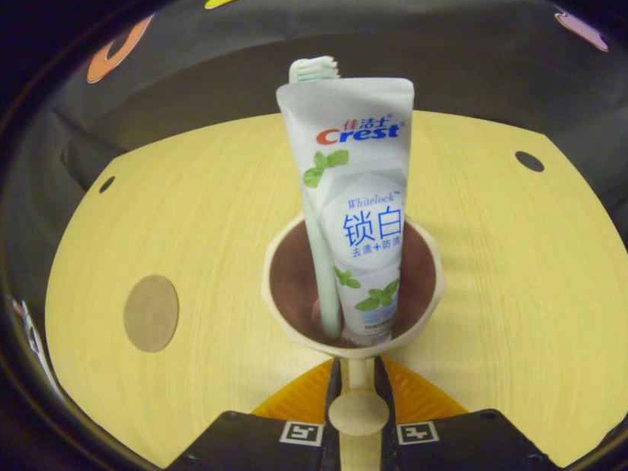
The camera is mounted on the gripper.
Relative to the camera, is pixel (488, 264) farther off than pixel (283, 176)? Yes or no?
no
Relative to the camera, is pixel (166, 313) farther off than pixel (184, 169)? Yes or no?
no
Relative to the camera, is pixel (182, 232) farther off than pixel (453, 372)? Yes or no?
yes
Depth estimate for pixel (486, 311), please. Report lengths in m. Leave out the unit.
0.150
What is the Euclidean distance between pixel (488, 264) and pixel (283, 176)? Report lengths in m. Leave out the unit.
0.256
